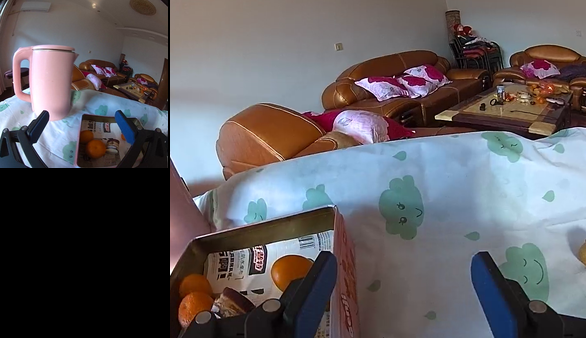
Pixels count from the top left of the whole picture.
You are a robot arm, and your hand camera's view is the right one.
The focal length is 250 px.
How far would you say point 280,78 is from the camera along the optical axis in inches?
87.42

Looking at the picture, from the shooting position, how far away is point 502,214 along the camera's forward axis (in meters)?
0.217

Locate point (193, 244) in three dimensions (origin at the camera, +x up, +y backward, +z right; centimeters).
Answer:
(-8.2, -23.1, -22.3)

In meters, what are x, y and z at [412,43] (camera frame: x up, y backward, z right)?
(1.840, -3.314, 0.463)

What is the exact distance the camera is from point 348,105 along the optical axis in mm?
2358

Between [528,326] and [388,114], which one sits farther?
[388,114]

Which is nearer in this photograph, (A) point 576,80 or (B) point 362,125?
(B) point 362,125

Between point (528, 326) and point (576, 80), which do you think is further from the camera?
point (576, 80)

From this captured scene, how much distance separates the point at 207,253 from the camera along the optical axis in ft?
0.816

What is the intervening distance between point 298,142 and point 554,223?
1.059 meters

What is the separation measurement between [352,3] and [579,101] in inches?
116.42

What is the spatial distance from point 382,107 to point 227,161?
128.0cm

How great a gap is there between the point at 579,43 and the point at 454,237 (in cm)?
423.2

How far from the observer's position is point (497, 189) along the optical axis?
0.220 meters

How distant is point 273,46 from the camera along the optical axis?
208.3cm

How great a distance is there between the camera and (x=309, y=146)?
1096 millimetres

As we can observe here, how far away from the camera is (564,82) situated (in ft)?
7.593

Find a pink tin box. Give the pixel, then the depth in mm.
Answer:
(345, 301), 150 mm
